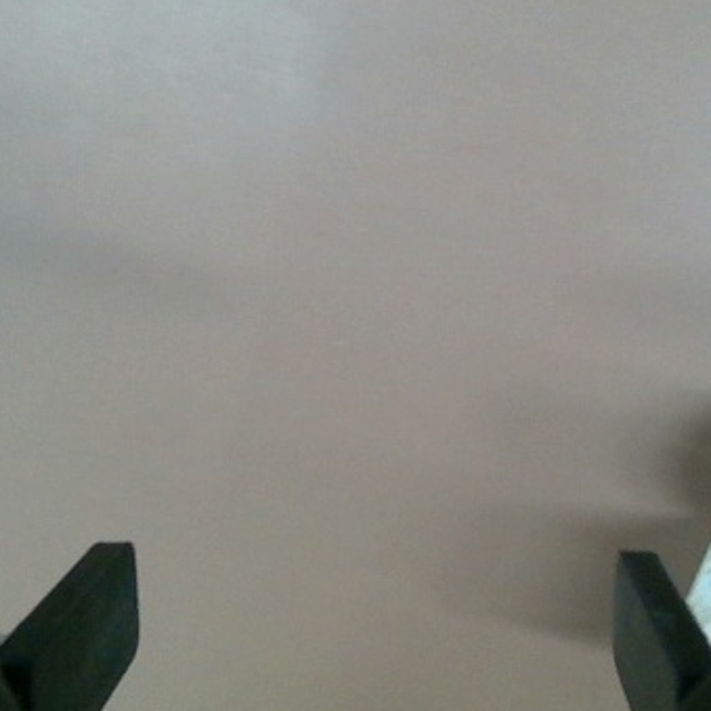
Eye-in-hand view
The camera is 0.487 metres above the table.
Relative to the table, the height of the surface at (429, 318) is 0.000 metres.
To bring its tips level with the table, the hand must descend 0.337 metres.
